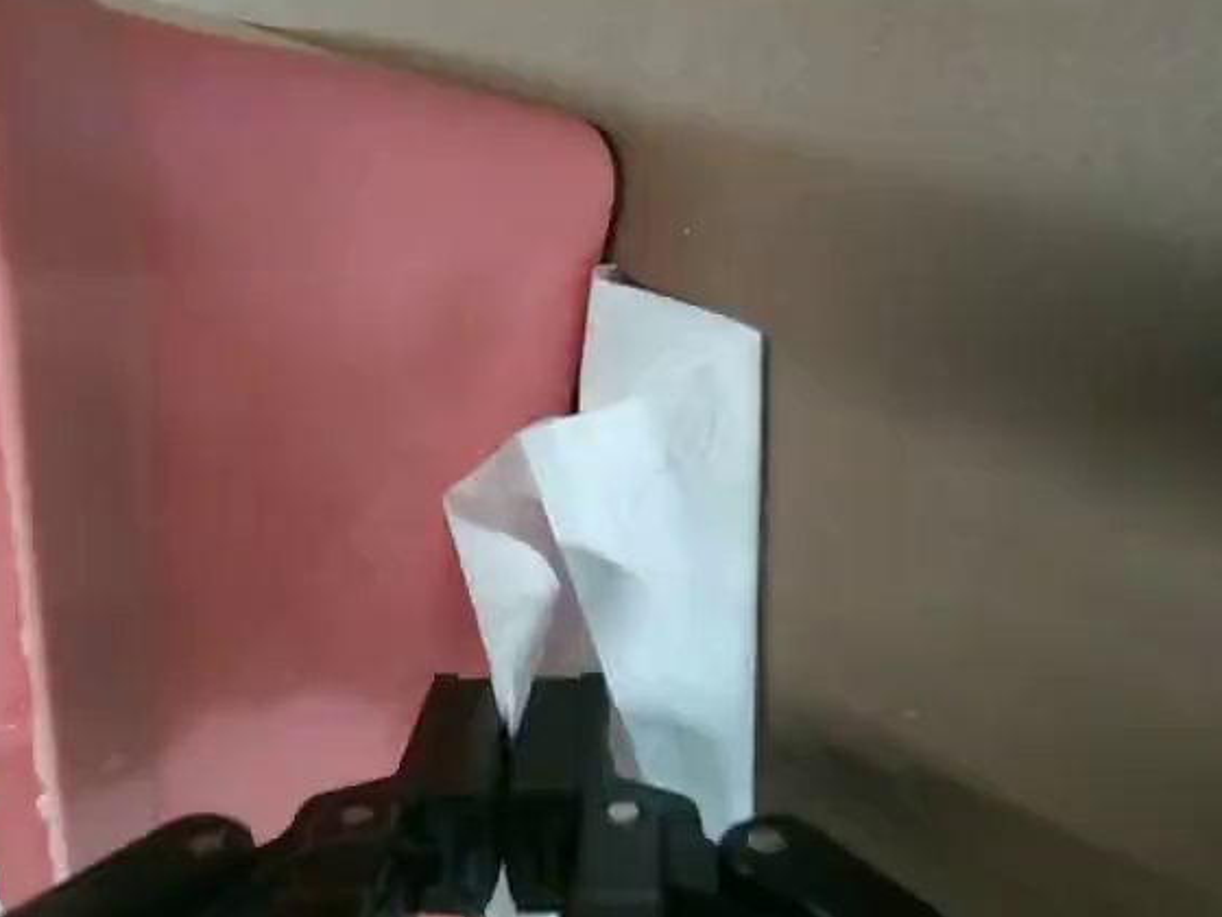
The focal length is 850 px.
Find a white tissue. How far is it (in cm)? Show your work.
Pixel: (605, 531)
Opposite edges: (460, 552), (759, 559)
Span in pixels = √((759 − 460)² + (559 − 552)²) = 299 px
Physical span ≈ 5.5 cm
Depth = focal length × physical span / span in pixels = 850 × 5.5 / 299 = 15.6 cm
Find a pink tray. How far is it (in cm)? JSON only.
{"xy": [228, 293], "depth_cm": 11.1}
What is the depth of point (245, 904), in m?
0.10
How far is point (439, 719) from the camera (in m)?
0.13
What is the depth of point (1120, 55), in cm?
9.6
